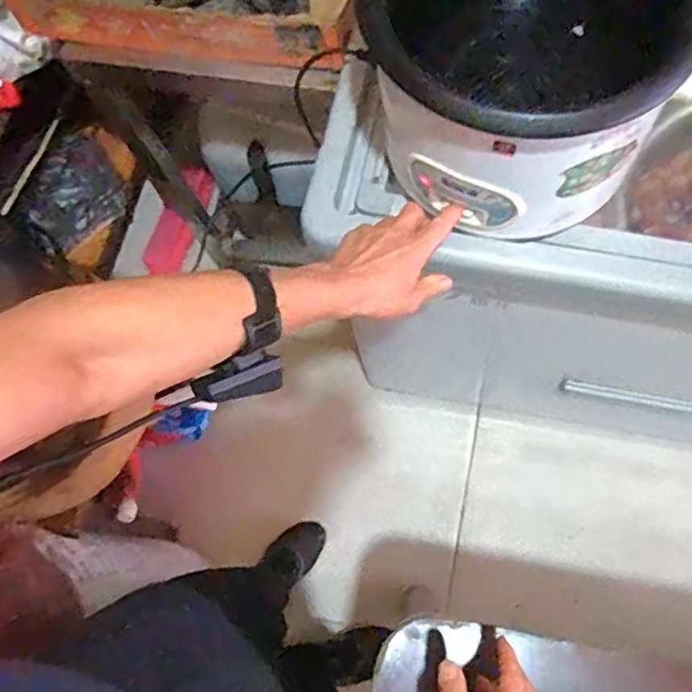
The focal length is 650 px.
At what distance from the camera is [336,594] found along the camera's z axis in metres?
1.355

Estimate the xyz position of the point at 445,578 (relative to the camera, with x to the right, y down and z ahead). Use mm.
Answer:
(207, 476, 1311)

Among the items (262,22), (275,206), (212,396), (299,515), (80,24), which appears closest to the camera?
(212,396)

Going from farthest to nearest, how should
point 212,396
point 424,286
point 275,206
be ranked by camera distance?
point 275,206
point 424,286
point 212,396

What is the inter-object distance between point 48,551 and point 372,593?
0.632 metres

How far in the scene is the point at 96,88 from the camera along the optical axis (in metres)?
1.342

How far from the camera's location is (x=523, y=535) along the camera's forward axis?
1349 millimetres

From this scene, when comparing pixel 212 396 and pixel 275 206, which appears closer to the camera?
pixel 212 396

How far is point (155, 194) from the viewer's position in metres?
1.568

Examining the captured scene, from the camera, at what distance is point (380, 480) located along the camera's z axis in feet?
4.656

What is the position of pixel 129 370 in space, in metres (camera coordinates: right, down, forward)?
(-0.139, 0.016, 0.438)

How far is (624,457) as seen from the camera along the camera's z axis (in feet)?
4.453

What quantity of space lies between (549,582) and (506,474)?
0.238 metres

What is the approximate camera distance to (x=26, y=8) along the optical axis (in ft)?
2.834

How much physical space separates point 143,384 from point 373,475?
1.026 m

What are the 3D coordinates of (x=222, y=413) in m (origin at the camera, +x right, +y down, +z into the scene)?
(-0.265, 0.149, 1.451)

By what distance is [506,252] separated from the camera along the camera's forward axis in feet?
2.305

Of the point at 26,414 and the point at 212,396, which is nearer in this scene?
the point at 26,414

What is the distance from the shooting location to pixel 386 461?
1.430m

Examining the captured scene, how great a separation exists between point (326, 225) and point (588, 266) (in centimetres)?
30.0

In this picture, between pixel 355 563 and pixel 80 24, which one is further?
pixel 355 563

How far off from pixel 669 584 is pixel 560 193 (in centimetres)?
105.6

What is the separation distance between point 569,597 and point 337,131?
1057 millimetres
